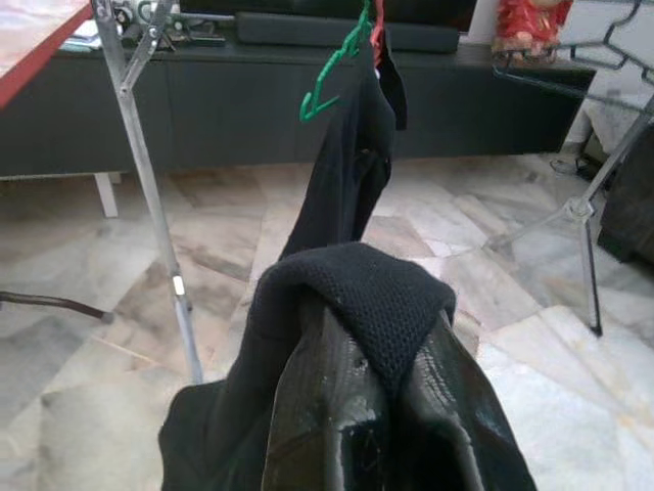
the depth at point (88,455) in centimeters?
Answer:
81.6
What's the depth of point (629,393) in this frame in centimeters?
Answer:
104.9
From this vantage point, how far off is point (122,420) in centimeters?
Answer:
87.3
